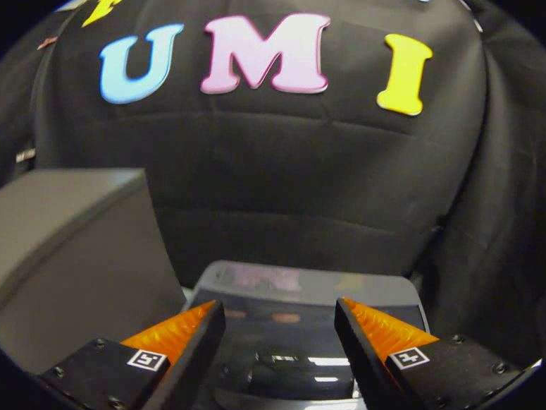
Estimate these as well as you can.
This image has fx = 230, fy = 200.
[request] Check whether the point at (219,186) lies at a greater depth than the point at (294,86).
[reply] yes
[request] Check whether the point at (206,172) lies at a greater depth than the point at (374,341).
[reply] yes
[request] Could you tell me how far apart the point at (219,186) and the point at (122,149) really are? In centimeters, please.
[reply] Looks like 42.3 centimetres.
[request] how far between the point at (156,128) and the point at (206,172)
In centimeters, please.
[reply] Best guess: 25.5 centimetres.
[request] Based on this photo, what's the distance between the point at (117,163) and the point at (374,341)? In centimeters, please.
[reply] Approximately 94.0 centimetres.
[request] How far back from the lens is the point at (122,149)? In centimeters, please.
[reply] Around 68.4 centimetres.
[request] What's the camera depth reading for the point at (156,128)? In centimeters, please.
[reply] Close to 64.9 centimetres.
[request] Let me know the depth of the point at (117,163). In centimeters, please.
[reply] Around 70.9 centimetres.
